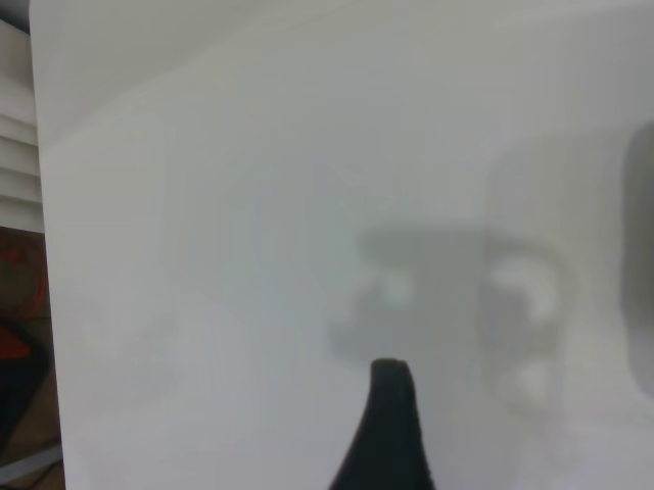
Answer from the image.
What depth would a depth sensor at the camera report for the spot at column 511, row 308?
Approx. 45.5 centimetres
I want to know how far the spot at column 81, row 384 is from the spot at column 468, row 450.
Approx. 31.9 centimetres
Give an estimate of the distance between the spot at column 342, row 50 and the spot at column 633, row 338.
Approx. 30.1 centimetres
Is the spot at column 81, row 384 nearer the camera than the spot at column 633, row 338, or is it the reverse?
The spot at column 633, row 338
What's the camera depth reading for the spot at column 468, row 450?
Approx. 45.8 centimetres
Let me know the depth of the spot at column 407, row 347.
Approx. 47.1 centimetres
